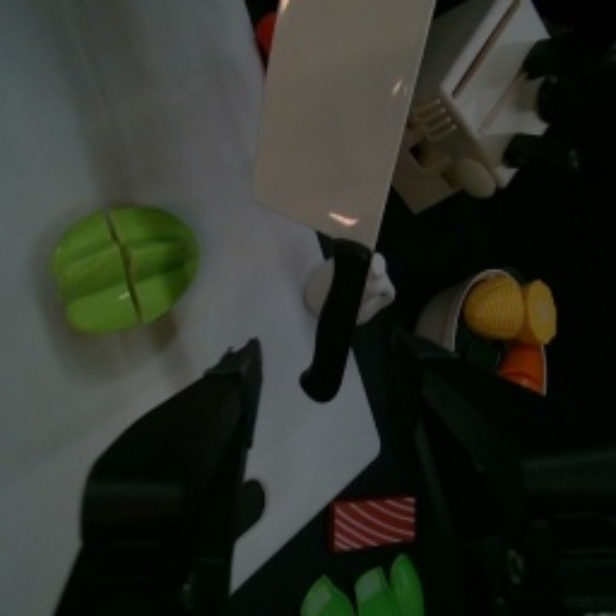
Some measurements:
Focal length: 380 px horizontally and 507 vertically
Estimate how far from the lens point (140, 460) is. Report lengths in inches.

Estimated at 3.0 in.

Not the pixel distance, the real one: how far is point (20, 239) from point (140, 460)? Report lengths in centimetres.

About 19.9 cm apart.

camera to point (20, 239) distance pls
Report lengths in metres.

Somewhere near 0.215 m.

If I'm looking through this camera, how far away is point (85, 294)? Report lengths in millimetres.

About 194 mm from the camera.

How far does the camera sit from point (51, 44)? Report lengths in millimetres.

It's about 236 mm away.

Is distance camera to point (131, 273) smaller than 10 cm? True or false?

false

